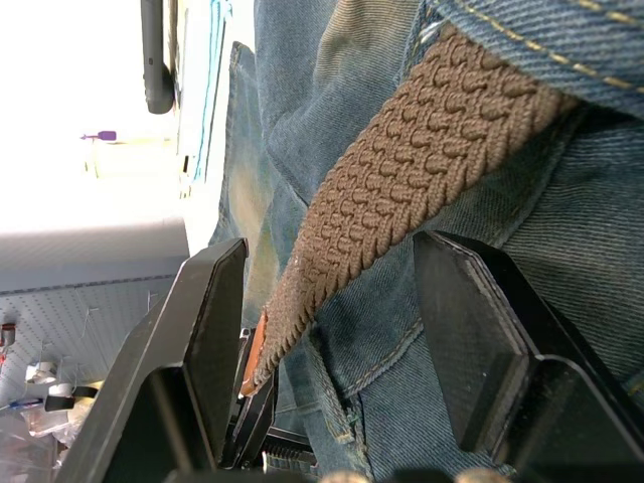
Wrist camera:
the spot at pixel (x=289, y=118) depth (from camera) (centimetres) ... 23.6
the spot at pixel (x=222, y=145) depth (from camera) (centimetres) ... 49.1
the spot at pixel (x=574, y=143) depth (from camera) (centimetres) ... 8.0
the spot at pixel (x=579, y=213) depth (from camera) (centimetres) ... 8.4
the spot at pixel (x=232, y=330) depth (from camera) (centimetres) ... 8.3
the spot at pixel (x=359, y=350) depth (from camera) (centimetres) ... 16.6
